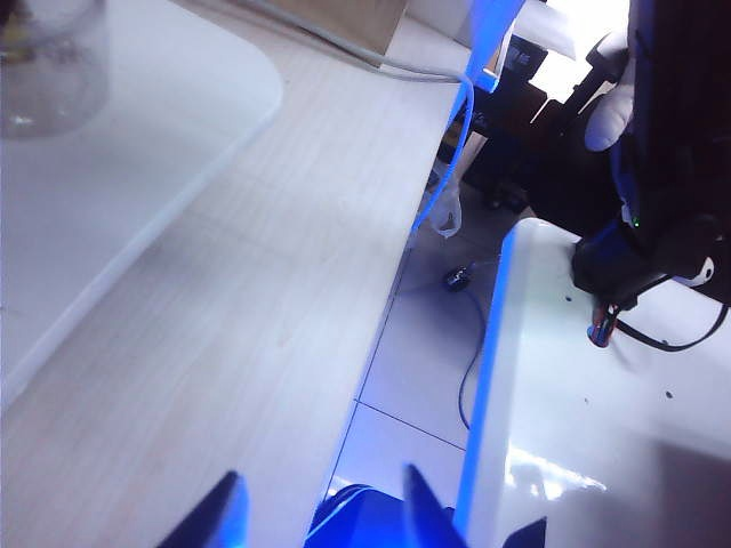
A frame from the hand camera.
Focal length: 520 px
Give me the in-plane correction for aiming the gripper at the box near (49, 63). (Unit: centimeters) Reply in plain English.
In the plane normal to the approach direction, the tool must move to align with the box near (49, 63) by 18.6 centimetres left and 4.0 centimetres up.

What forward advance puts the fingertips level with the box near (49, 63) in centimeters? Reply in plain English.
Depth-wise, along the approach, the box near (49, 63) lies in front of the fingers by 26.4 centimetres.

